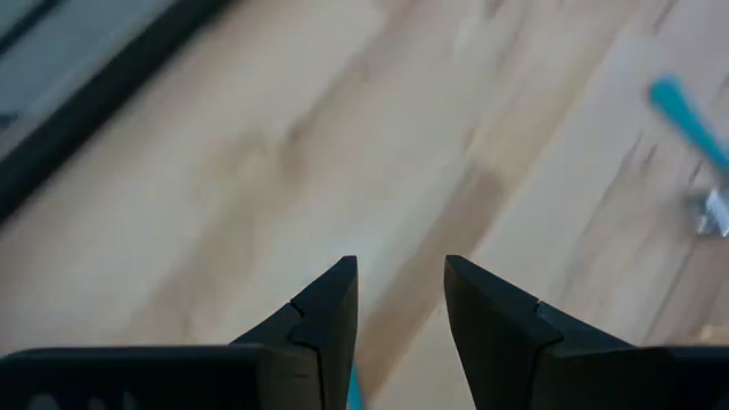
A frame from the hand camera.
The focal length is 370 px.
point [433, 262] depth: 206 millimeters
point [558, 272] camera depth: 203 millimeters
point [238, 196] to point [558, 272] straight line: 187 millimeters
point [427, 252] depth (from camera): 207 millimeters
depth at point [324, 257]: 207 millimeters
point [562, 163] distance from lens: 221 millimeters
sensor-to-point [238, 196] distance: 217 millimeters
depth reading for point [404, 70]: 239 millimeters
